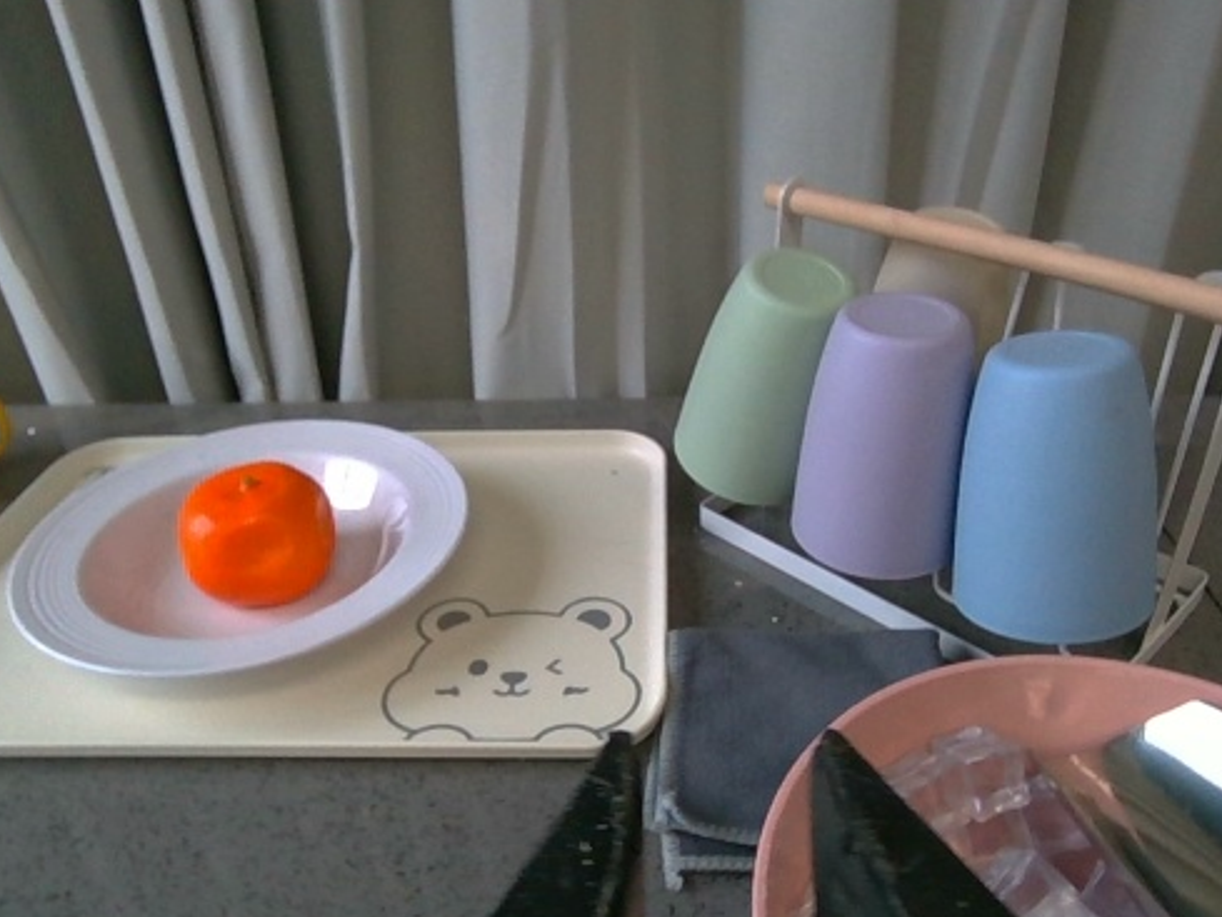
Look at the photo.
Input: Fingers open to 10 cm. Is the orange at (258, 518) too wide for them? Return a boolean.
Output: false
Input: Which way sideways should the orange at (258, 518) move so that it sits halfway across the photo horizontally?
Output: right
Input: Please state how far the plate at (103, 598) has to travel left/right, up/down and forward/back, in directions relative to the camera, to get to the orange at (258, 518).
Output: right by 7.7 cm, up by 3.8 cm, back by 0.4 cm
